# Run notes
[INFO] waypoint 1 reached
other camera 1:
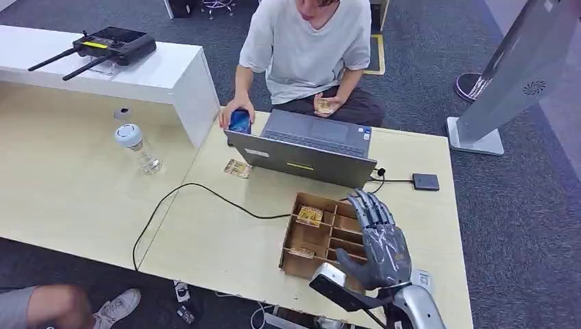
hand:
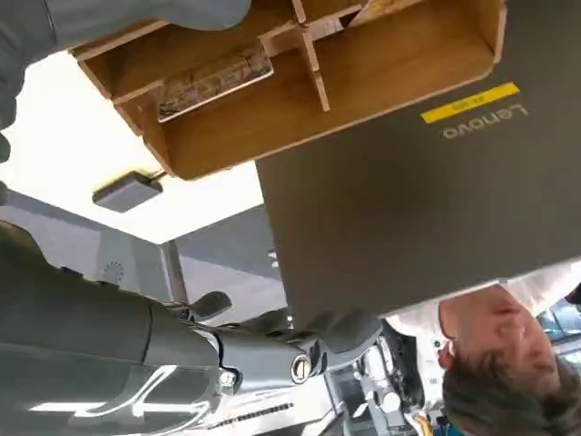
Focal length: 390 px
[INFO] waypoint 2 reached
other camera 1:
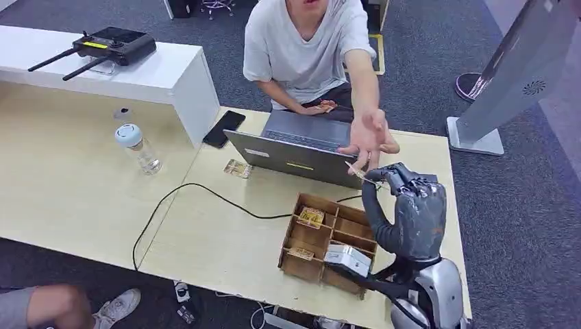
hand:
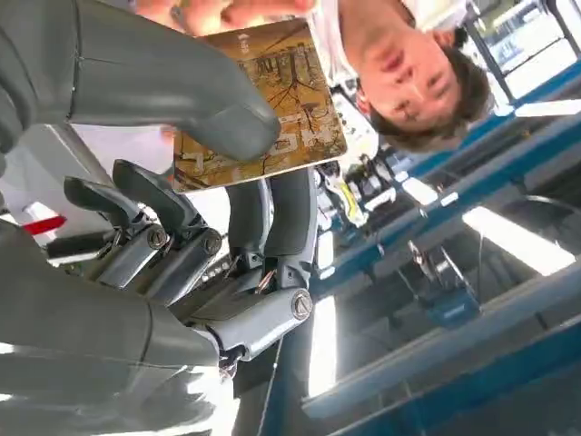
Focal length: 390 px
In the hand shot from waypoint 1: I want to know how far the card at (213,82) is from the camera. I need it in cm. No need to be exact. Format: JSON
{"value_cm": 18}
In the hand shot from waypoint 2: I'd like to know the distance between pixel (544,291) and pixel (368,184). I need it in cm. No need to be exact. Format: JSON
{"value_cm": 112}
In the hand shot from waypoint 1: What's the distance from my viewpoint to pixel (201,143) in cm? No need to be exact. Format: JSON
{"value_cm": 24}
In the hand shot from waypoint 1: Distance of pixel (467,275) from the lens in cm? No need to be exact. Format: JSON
{"value_cm": 24}
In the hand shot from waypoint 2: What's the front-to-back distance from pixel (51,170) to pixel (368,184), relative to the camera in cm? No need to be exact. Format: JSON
{"value_cm": 78}
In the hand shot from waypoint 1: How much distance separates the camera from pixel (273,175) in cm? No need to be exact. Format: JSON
{"value_cm": 33}
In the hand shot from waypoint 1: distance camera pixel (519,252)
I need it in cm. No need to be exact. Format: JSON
{"value_cm": 24}
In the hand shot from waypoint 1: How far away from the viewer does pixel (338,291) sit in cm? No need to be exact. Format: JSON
{"value_cm": 26}
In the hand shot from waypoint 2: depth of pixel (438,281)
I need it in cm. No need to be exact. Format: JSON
{"value_cm": 212}
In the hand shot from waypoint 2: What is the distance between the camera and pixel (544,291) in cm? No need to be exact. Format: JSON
{"value_cm": 218}
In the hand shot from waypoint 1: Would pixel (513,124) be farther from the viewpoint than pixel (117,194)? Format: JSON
{"value": false}
